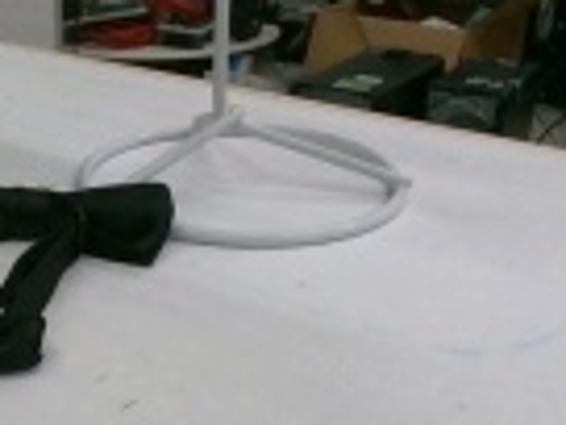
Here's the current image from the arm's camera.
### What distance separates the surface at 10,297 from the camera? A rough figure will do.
25 cm.

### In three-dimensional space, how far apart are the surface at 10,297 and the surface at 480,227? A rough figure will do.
18 cm.

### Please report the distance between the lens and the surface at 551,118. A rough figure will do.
278 cm.

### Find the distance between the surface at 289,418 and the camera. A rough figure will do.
23 cm.

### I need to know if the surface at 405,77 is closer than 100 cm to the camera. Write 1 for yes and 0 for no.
0

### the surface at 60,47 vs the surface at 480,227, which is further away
The surface at 60,47.

